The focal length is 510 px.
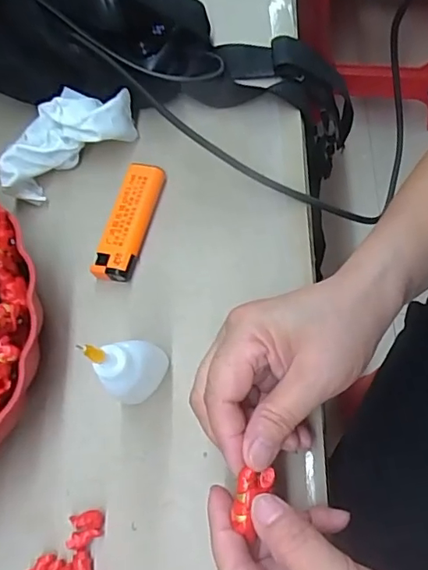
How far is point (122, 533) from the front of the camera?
0.288 metres

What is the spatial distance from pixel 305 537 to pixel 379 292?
121 mm

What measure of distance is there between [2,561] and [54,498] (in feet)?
0.131

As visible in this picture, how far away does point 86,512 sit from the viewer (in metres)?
0.293

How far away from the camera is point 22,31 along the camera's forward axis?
13.71 inches

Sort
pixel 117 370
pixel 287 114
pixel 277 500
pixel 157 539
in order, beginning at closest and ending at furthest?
1. pixel 277 500
2. pixel 117 370
3. pixel 157 539
4. pixel 287 114

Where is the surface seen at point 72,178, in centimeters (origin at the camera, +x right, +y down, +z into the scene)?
(-9.1, -7.2, 37.8)

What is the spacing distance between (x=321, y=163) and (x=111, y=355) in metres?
0.267

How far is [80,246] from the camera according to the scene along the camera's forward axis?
35.9 cm

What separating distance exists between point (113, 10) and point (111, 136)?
0.080 meters

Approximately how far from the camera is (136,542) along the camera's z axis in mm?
285

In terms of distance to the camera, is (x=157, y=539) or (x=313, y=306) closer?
(x=313, y=306)

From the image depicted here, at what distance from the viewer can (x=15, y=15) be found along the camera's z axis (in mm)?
343

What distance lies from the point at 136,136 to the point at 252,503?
255 millimetres

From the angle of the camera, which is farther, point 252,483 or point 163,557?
point 163,557

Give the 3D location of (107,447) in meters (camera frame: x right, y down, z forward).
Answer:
(-0.056, 0.092, 0.303)

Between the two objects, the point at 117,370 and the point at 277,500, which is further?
the point at 117,370

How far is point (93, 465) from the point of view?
302mm

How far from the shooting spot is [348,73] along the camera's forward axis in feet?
3.369

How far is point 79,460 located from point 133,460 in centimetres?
3.0

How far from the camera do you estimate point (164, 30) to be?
1.217ft

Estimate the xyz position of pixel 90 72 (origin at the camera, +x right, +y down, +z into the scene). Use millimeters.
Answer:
(-75, -137, 357)

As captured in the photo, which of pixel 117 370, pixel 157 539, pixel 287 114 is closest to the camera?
pixel 117 370
